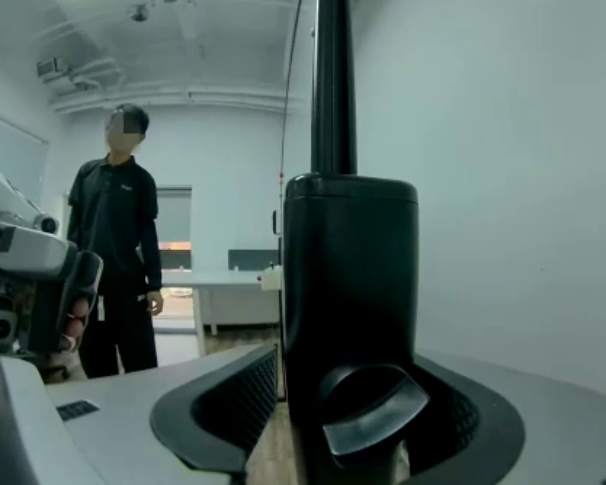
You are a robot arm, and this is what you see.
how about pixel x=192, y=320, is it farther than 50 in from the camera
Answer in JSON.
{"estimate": true}
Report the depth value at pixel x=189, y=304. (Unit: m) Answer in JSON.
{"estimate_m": 2.681}
